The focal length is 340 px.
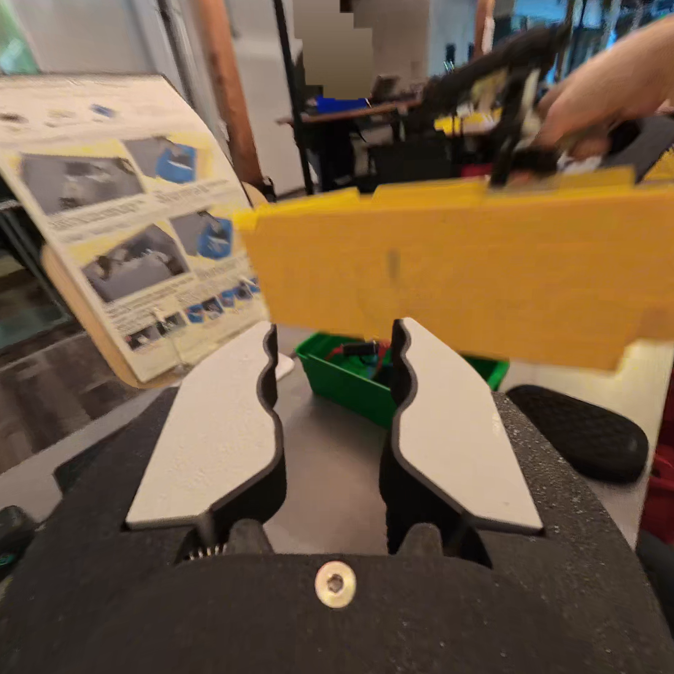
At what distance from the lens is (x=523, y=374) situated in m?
0.603

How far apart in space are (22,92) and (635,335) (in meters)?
0.700

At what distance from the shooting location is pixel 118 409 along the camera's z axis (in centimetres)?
64.9

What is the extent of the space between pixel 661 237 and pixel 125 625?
0.725 feet

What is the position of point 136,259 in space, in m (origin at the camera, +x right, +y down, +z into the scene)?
(-0.276, -0.108, 0.474)

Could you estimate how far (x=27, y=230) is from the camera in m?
2.384

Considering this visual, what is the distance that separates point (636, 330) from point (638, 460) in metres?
0.367

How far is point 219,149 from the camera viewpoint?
56.2 cm

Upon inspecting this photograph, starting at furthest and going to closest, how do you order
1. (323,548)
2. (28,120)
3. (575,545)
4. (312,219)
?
(28,120) > (323,548) > (312,219) > (575,545)

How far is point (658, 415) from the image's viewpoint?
19.54 inches

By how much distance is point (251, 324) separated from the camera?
577 mm

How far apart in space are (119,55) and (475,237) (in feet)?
14.792

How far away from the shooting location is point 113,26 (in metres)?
3.162

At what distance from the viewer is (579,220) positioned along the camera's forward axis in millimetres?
164

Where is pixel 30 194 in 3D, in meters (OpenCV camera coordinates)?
(-0.363, -0.169, 0.411)

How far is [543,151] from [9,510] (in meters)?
0.713

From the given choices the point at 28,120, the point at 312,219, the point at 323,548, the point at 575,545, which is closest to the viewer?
the point at 575,545

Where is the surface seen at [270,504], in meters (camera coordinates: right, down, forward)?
(-0.014, 0.036, 0.073)

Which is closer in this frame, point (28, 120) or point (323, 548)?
point (323, 548)

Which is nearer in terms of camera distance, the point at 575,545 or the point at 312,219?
the point at 575,545

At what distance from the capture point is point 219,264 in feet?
1.804

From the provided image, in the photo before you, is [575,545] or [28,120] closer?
[575,545]

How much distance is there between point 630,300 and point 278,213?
22.2 cm
